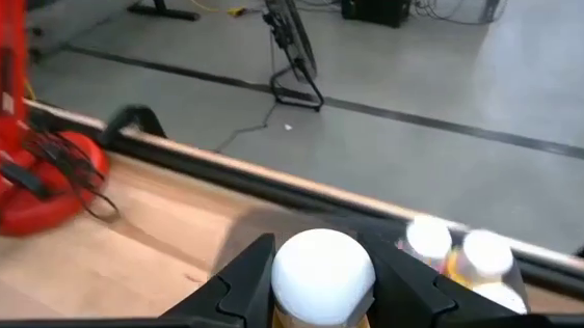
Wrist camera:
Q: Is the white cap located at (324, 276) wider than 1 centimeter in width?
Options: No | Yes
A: Yes
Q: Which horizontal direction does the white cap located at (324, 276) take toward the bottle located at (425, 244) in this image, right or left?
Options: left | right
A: right
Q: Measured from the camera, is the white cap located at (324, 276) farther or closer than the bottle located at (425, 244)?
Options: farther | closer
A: closer
